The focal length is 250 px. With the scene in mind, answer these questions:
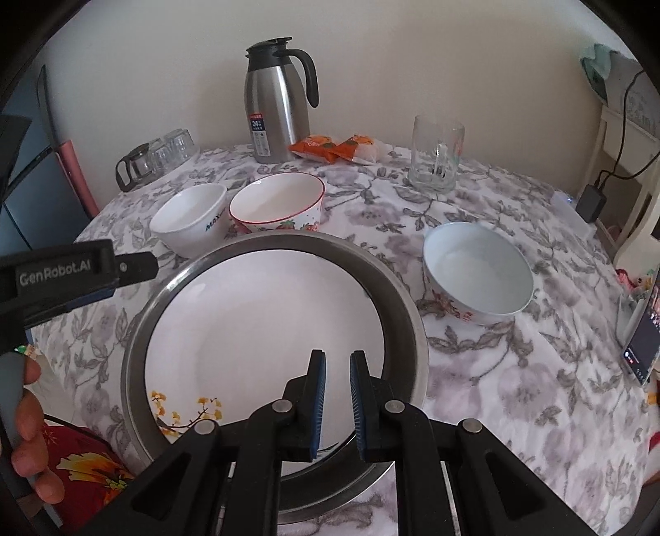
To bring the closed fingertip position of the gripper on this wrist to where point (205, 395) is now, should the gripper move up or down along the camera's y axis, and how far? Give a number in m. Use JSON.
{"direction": "down", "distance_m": 0.041}

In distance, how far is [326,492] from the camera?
0.100 m

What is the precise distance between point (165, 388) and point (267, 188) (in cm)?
26.9

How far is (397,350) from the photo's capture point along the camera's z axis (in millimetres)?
152

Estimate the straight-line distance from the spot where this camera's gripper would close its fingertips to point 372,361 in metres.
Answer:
0.035

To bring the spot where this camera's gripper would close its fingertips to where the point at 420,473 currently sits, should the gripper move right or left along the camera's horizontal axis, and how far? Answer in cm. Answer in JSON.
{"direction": "right", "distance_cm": 2.0}

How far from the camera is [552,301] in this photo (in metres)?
0.223

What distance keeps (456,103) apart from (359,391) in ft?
1.957

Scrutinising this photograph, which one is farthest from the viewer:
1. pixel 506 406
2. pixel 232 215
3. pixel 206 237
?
pixel 206 237

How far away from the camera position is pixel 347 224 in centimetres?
32.1

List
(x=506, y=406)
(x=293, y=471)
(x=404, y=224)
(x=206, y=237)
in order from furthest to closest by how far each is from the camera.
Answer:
1. (x=404, y=224)
2. (x=206, y=237)
3. (x=506, y=406)
4. (x=293, y=471)

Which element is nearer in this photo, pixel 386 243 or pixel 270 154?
pixel 386 243

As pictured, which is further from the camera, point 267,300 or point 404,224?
point 404,224

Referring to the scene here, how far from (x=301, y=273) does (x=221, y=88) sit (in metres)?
0.662

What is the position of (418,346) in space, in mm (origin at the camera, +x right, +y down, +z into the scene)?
(52, 35, 150)

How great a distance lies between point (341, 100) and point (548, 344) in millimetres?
598

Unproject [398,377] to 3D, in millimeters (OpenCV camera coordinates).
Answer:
(38, 51, 141)

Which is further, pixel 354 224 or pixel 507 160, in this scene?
pixel 507 160

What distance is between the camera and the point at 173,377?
0.516ft

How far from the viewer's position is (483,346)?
205 millimetres

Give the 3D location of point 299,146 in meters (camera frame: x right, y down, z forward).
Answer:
(-0.068, -0.280, 0.434)

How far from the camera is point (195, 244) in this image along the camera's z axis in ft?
0.926

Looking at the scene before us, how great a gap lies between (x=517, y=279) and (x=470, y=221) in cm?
13.4

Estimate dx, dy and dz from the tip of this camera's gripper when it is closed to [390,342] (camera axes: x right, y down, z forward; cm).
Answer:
(3.5, -0.3, 2.7)

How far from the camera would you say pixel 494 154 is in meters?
0.443

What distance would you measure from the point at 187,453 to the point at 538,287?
1.149 feet

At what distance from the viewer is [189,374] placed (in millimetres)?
167
